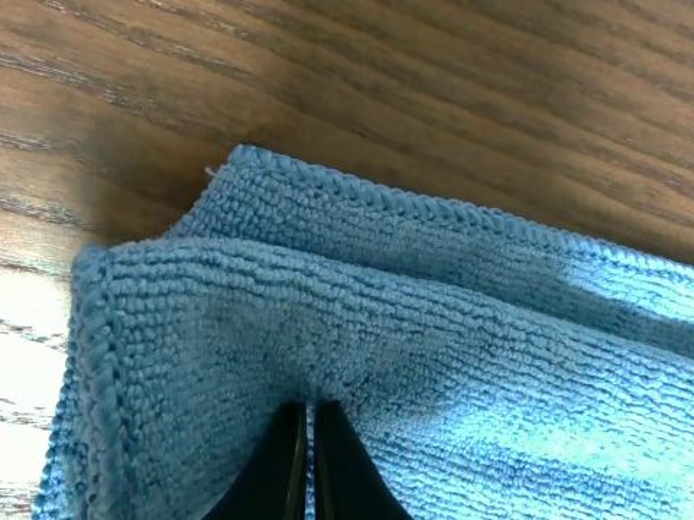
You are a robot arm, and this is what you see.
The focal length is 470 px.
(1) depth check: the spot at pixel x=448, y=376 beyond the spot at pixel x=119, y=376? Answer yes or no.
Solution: Yes.
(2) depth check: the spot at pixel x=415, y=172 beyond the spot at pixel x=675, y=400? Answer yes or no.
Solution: No.
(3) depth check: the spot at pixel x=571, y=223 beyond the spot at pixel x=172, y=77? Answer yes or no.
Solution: Yes.
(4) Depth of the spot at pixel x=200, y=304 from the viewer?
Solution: 8.0 centimeters.
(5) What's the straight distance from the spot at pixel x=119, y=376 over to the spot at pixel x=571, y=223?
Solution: 9.7 centimeters.
